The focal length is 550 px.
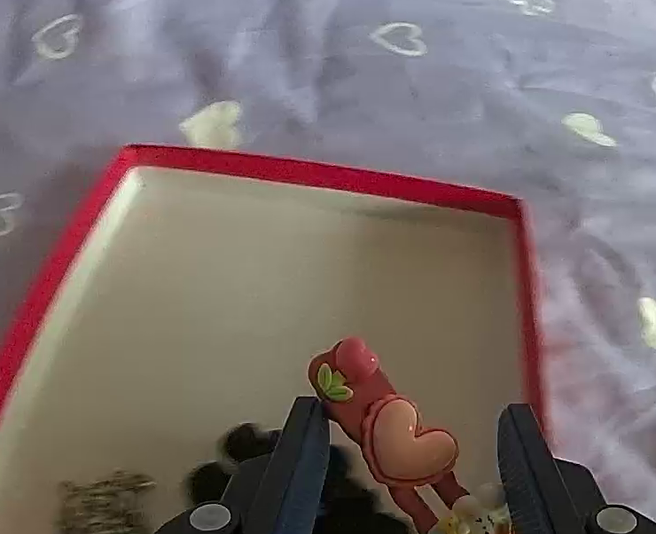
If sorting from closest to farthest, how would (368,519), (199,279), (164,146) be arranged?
(368,519), (199,279), (164,146)

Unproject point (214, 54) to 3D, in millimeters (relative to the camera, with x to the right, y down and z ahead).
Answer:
(-78, -139, 339)

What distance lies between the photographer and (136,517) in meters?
0.176

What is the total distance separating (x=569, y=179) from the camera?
0.303 m

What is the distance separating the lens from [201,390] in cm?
21.7

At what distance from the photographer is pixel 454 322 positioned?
241 mm

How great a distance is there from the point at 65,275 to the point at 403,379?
15.8 centimetres

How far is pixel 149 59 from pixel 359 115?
0.478ft

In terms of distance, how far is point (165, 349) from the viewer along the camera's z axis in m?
0.228

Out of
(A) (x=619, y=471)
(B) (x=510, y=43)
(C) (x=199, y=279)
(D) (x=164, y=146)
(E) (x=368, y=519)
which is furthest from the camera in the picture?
(B) (x=510, y=43)

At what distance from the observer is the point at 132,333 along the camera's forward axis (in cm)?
23.1

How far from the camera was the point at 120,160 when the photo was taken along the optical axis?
0.268 m

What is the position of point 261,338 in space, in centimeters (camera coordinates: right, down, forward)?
(-2.9, 3.0, 23.4)

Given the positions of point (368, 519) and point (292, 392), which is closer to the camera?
point (368, 519)

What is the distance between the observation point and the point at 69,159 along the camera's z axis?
28.4 cm

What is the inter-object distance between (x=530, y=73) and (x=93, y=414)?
1.152 ft

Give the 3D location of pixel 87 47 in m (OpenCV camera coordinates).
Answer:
(-0.167, -0.145, 0.324)

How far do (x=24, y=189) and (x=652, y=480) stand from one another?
34.1 cm

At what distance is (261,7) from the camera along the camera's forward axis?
1.178 feet

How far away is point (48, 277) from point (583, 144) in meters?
0.317

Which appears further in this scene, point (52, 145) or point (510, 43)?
point (510, 43)

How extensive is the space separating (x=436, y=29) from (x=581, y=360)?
0.847ft

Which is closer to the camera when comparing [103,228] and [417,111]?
[103,228]
